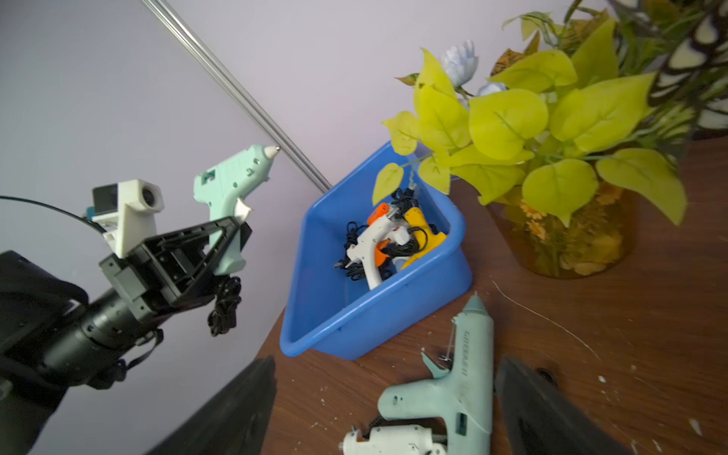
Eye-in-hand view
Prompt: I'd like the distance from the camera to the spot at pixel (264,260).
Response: The spot at pixel (264,260) sits about 28.8 inches away.

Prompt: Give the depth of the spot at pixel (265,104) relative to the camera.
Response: Maybe 28.0 inches.

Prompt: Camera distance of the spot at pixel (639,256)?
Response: 11.2 inches.

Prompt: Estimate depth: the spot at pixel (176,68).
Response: It's 24.8 inches away.

